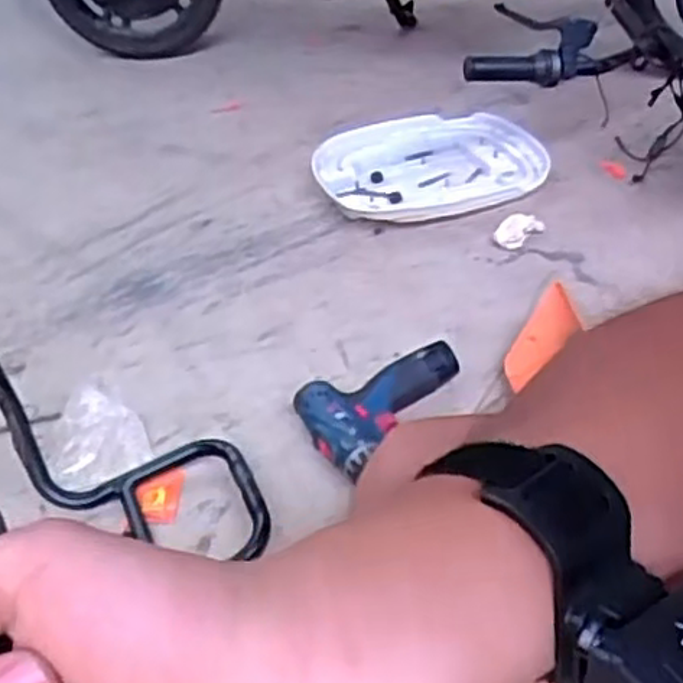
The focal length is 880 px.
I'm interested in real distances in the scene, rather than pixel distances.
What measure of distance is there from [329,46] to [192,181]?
0.598 m

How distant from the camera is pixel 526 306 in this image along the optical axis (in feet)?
3.760

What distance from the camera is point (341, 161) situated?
4.627 feet

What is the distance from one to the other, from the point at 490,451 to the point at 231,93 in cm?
154.4

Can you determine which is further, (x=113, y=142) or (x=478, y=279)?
(x=113, y=142)

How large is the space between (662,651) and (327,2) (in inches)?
76.51

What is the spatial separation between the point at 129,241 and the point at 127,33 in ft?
2.196

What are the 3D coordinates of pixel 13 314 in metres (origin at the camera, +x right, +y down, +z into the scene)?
(-0.411, -0.037, 1.171)

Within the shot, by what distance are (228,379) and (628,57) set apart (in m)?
0.816

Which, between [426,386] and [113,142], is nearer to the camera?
[426,386]

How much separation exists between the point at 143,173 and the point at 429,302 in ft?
1.978

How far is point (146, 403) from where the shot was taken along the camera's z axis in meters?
1.031

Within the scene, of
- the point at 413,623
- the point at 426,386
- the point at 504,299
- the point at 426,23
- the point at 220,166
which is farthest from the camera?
the point at 426,23

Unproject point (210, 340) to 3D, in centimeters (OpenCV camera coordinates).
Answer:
(-16.2, -0.3, 113.0)

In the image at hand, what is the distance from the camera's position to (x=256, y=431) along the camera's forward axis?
3.297 ft

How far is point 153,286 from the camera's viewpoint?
1213mm

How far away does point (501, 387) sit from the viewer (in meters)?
1.034

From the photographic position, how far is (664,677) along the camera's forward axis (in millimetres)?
218

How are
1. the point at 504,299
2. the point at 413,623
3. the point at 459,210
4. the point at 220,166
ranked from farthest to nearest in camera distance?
the point at 220,166
the point at 459,210
the point at 504,299
the point at 413,623

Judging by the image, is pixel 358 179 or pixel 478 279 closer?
pixel 478 279

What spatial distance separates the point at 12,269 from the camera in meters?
1.272

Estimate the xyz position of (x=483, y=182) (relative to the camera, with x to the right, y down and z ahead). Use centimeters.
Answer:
(22.5, -25.4, 137.9)

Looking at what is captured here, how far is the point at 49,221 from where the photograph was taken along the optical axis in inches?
54.12
